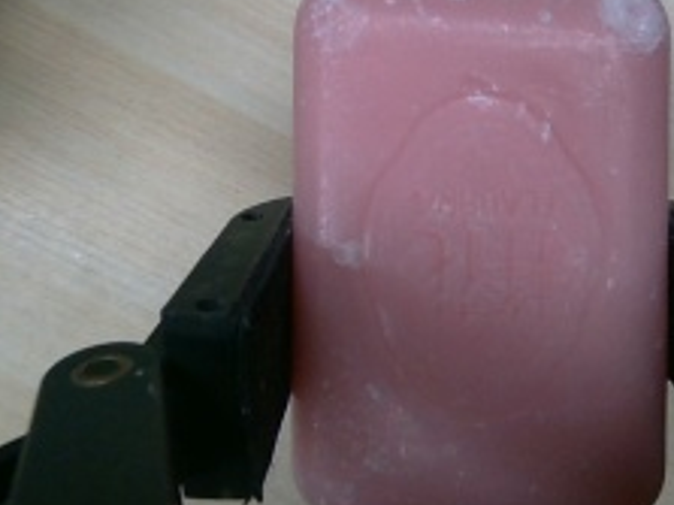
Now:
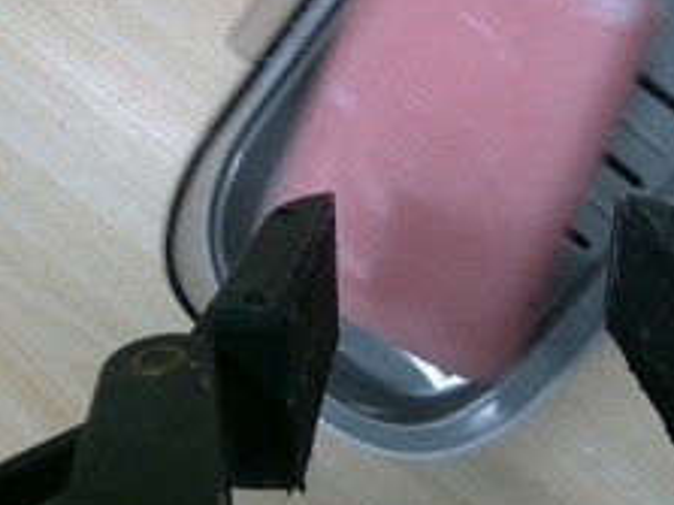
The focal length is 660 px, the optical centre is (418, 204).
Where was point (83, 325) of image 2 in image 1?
out of view
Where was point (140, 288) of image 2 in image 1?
out of view
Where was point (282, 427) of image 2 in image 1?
on the gripper
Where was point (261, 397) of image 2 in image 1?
on the gripper
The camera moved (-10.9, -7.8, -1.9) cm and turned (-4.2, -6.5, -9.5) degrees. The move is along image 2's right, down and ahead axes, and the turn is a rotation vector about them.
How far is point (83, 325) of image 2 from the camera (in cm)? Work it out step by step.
Same point in image 1: out of view, so can't triangulate
Depth by eye ≈ 20.1 cm
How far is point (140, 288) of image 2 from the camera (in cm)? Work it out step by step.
Same point in image 1: out of view, so can't triangulate
Depth by eye ≈ 19.7 cm
